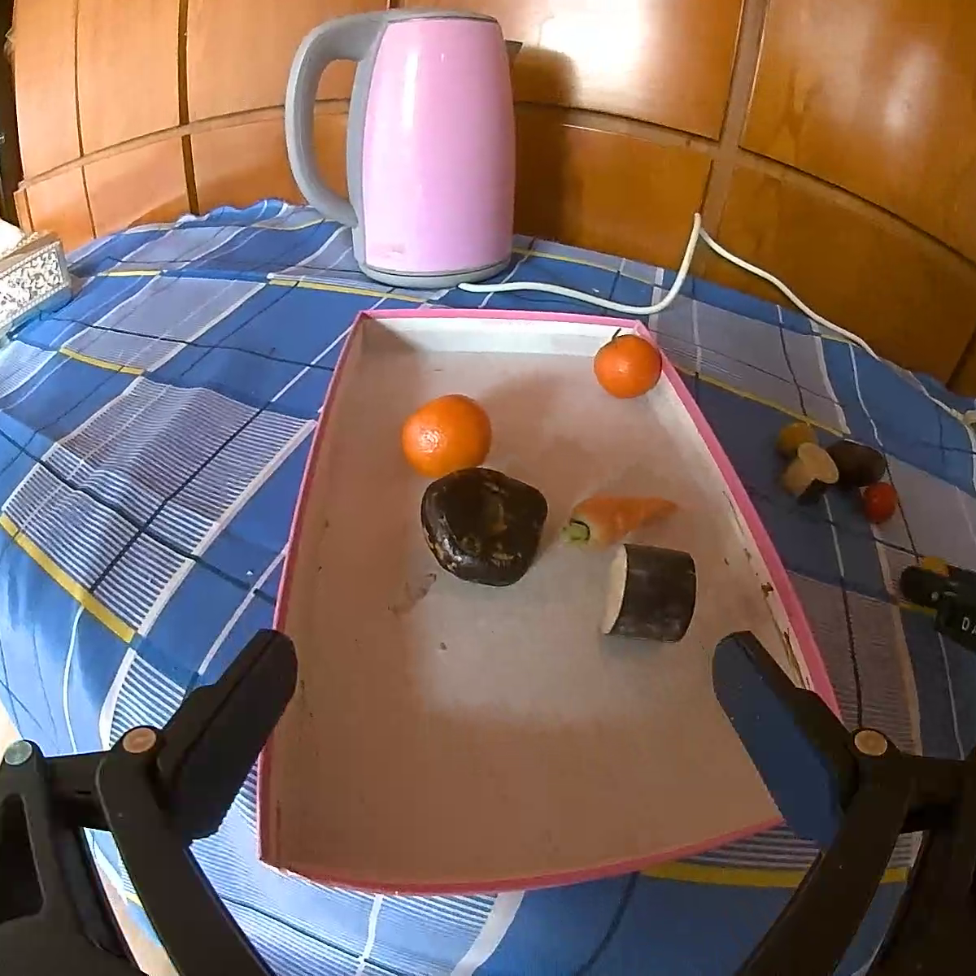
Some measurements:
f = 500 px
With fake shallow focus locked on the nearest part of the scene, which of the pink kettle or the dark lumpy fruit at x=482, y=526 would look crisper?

The dark lumpy fruit

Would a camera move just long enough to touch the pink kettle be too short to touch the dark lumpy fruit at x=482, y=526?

No

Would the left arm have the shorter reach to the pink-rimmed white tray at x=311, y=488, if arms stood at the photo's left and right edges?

Yes

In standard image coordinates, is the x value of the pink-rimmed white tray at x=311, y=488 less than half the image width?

Yes

